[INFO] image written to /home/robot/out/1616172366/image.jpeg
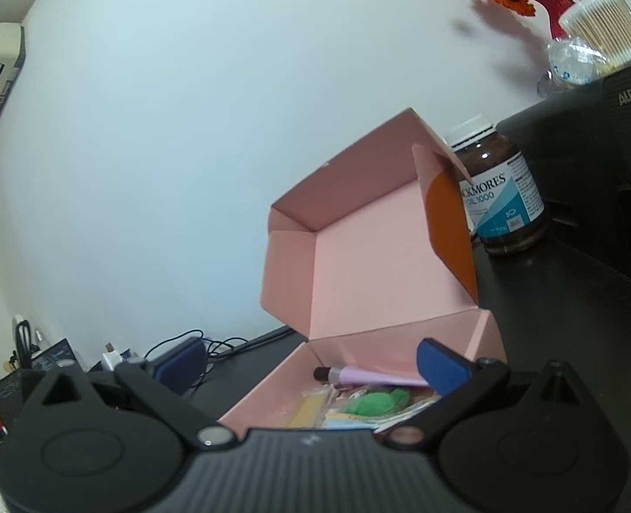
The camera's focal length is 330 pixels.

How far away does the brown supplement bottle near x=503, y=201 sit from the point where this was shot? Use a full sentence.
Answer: From the lens, the brown supplement bottle near x=503, y=201 is about 31.5 centimeters away.
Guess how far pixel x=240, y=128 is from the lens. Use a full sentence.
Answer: The camera is separated from pixel x=240, y=128 by 57.8 centimeters.
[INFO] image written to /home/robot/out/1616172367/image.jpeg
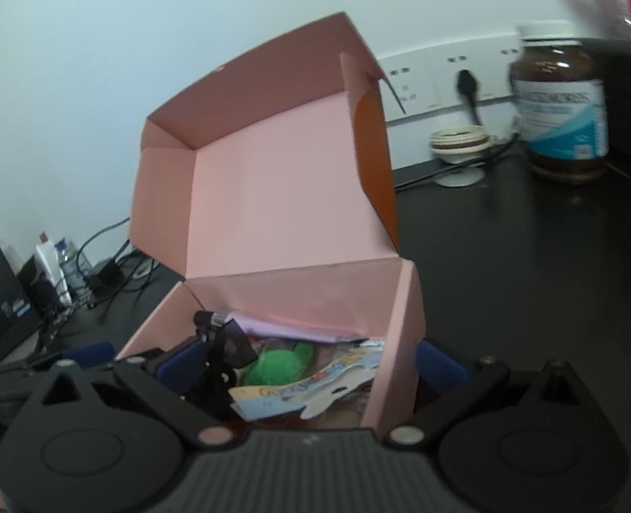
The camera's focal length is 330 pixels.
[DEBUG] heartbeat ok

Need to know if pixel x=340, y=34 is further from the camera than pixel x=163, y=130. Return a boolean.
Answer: false
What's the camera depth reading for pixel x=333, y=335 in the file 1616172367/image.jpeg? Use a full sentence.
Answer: Measured from the camera, pixel x=333, y=335 in the file 1616172367/image.jpeg is 18.0 centimeters away.
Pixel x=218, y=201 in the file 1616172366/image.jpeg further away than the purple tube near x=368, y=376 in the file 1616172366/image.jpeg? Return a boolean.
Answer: true
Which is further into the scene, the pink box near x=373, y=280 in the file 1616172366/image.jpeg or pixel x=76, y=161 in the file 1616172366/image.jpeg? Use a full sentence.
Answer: Of the pink box near x=373, y=280 in the file 1616172366/image.jpeg and pixel x=76, y=161 in the file 1616172366/image.jpeg, the one farther from the camera is pixel x=76, y=161 in the file 1616172366/image.jpeg.
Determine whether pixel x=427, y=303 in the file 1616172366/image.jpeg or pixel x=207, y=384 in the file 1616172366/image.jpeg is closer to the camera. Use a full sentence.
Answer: Of the two, pixel x=427, y=303 in the file 1616172366/image.jpeg and pixel x=207, y=384 in the file 1616172366/image.jpeg, the one nearest the camera is pixel x=427, y=303 in the file 1616172366/image.jpeg.
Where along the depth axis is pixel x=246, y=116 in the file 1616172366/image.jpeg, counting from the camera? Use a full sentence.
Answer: The range from the camera to pixel x=246, y=116 in the file 1616172366/image.jpeg is 57.0 centimeters.
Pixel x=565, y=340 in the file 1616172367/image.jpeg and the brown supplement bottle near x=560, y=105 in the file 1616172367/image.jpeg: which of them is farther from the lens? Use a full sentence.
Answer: Depth comparison of pixel x=565, y=340 in the file 1616172367/image.jpeg and the brown supplement bottle near x=560, y=105 in the file 1616172367/image.jpeg: the farther is the brown supplement bottle near x=560, y=105 in the file 1616172367/image.jpeg.
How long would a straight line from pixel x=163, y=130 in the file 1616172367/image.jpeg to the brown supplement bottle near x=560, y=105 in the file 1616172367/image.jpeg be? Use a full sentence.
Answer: From pixel x=163, y=130 in the file 1616172367/image.jpeg to the brown supplement bottle near x=560, y=105 in the file 1616172367/image.jpeg it is 35.0 centimeters.
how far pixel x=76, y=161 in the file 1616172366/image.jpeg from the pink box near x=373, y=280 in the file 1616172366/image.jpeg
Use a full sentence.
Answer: Taking depth into account, pixel x=76, y=161 in the file 1616172366/image.jpeg and the pink box near x=373, y=280 in the file 1616172366/image.jpeg are 91.2 centimeters apart.
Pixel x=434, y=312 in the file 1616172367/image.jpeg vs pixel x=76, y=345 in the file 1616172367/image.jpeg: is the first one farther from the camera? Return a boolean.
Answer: false
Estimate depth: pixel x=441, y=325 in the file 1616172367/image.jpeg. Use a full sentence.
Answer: The camera is separated from pixel x=441, y=325 in the file 1616172367/image.jpeg by 18.9 centimeters.
